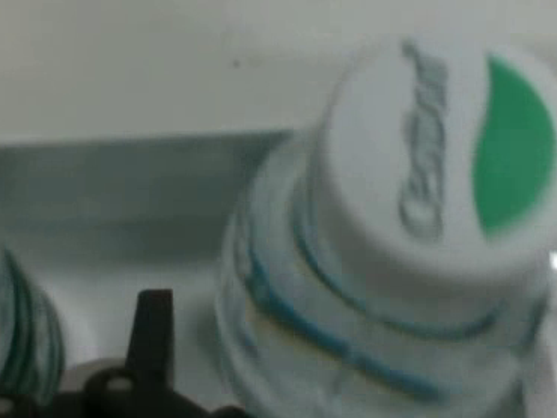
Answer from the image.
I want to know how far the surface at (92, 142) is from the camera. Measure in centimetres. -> 25.3
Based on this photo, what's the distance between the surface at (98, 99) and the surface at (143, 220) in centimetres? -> 5.6
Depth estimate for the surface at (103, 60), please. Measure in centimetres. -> 33.4
